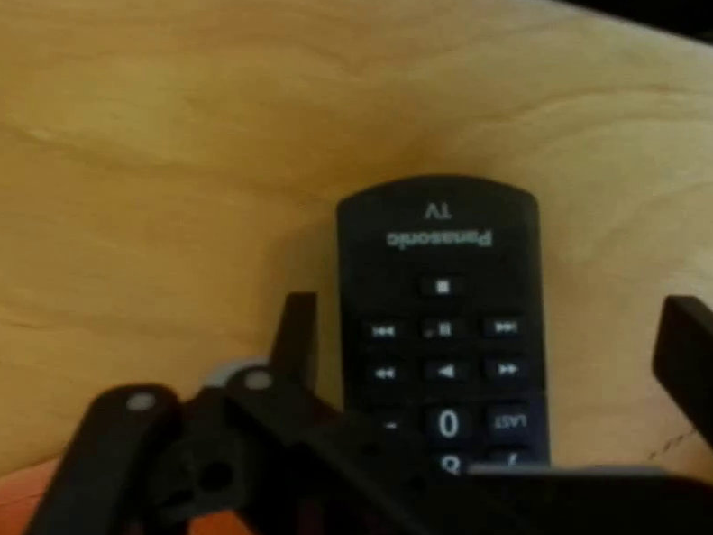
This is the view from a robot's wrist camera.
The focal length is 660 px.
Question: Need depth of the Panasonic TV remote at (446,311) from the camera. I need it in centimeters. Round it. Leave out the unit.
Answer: 16

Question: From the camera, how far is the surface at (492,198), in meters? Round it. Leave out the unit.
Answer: 0.16

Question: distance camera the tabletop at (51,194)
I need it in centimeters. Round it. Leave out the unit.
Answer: 18

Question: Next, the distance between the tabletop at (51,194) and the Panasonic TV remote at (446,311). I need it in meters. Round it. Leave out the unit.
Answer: 0.11

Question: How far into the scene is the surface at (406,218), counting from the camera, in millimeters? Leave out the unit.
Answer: 156

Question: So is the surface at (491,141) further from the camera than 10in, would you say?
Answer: No.

